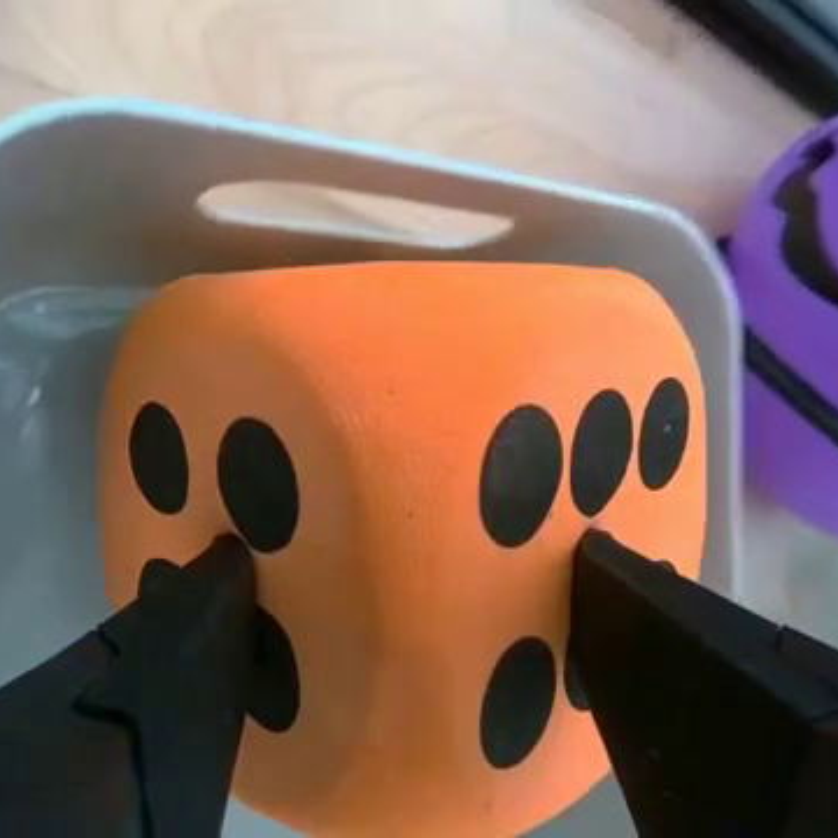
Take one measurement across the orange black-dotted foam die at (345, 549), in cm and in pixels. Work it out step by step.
Physical size ≈ 9.8 cm
Endpoints: (103, 549), (699, 549)
Size in the image = 699 − 103 = 596 px
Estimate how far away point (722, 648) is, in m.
0.069
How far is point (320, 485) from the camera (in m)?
0.087
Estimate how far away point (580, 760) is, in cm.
10.4
